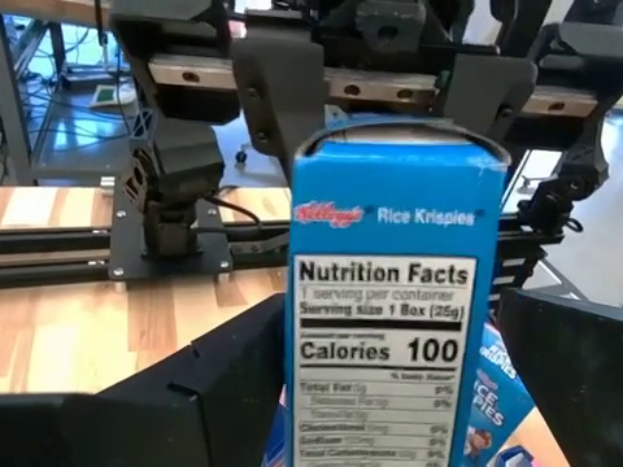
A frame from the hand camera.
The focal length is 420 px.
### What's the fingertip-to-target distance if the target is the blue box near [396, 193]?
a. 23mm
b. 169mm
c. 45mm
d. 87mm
c

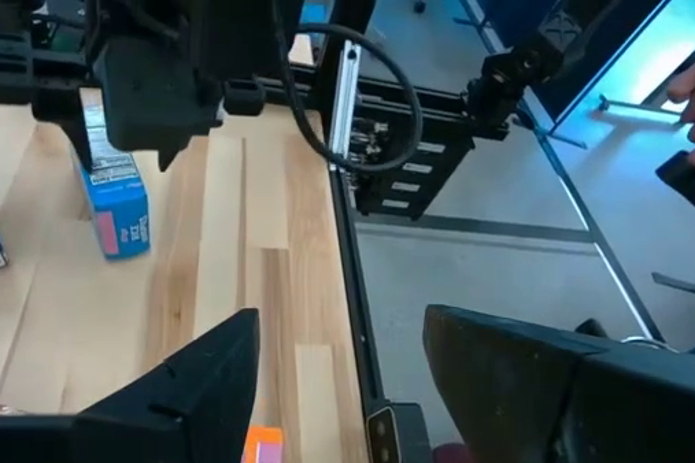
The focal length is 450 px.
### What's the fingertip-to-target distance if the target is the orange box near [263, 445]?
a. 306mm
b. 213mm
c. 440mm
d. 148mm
d

